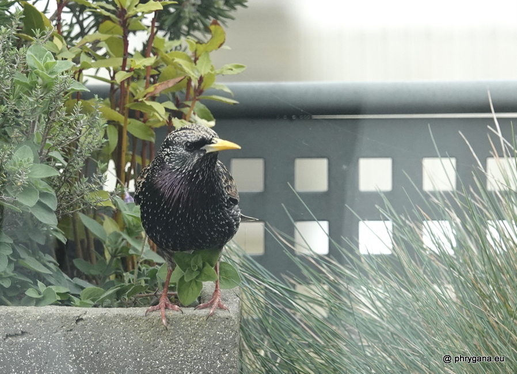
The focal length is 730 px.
**How far does the red plant stem at (124, 93) lie from the point of view of this shot?
a. 555.1 centimeters
b. 144.0 centimeters
c. 73.3 centimeters
d. 282.7 centimeters**
c

**Please determine how far apart the point at (59, 105) and the speckled black bird at (188, 200) are.
a. 7.1 centimeters
b. 30.2 centimeters
c. 14.6 centimeters**
c

**which is deeper the point at (59, 105) or the point at (276, 231)
a. the point at (276, 231)
b. the point at (59, 105)**
a

**How far off is the speckled black bird at (188, 200) from whoever took this picture?
a. 57.3 centimeters
b. 29.6 centimeters
c. 110.9 centimeters
d. 214.8 centimeters**
a

